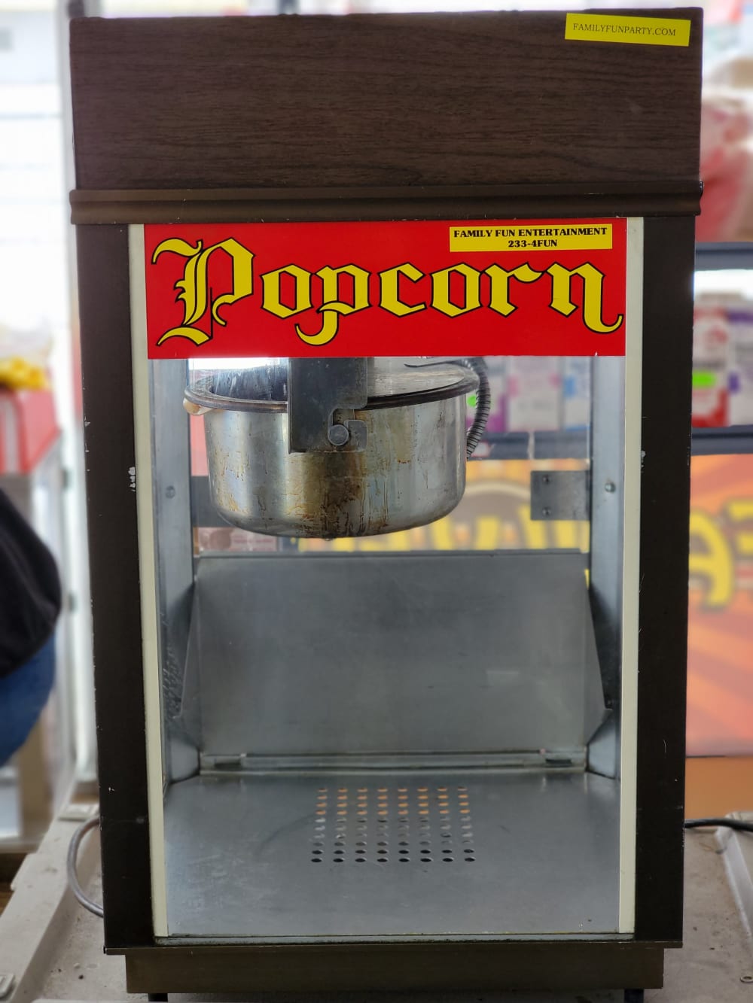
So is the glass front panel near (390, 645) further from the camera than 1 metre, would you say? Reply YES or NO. YES
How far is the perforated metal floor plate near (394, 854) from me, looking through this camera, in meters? 1.47 metres
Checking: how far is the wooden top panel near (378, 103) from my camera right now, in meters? 1.24 metres
